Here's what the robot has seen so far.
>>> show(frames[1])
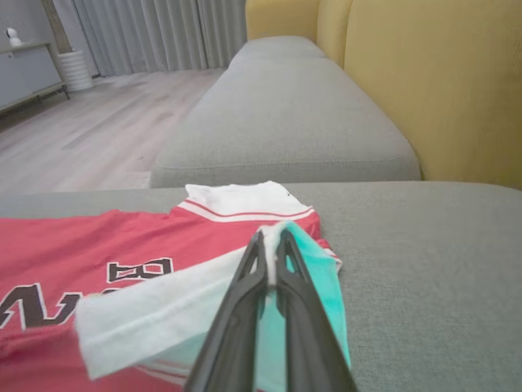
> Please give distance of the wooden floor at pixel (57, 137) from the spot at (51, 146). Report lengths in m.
0.18 m
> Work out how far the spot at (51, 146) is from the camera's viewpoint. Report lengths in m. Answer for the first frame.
1.63 m
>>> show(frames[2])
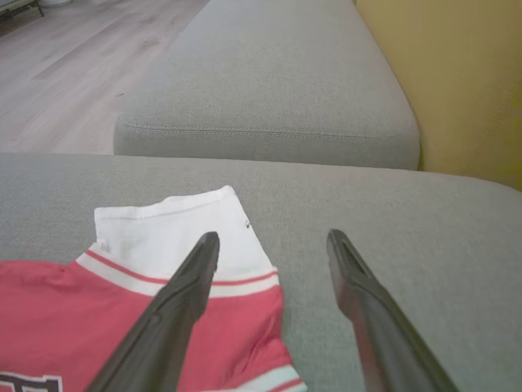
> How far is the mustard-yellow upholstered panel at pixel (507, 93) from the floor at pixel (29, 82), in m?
1.88 m
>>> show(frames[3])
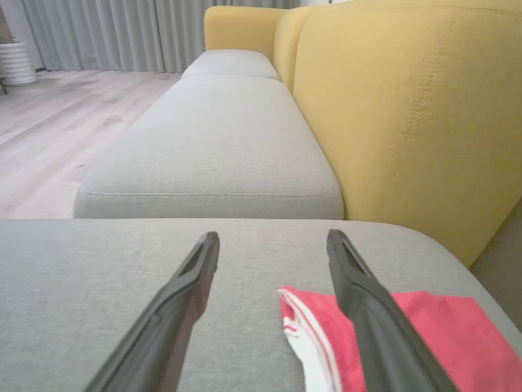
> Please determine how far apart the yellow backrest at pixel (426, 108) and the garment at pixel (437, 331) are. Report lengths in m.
0.32 m
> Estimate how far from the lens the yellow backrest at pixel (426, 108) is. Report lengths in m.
0.40 m
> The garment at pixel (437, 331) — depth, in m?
0.22 m
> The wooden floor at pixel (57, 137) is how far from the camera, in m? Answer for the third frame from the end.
1.77 m
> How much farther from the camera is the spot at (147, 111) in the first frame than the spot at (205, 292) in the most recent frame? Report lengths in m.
1.98 m
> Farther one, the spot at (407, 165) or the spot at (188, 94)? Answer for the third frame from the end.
the spot at (188, 94)
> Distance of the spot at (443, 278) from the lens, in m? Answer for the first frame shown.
0.21 m
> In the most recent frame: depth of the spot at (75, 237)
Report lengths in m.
0.35 m
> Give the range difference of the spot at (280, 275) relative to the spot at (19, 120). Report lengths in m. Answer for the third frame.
-1.49 m
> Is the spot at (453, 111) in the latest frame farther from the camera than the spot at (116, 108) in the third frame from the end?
no
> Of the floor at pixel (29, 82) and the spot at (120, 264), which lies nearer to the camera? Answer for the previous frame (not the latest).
the spot at (120, 264)
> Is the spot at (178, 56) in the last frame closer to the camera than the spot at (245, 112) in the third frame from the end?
no
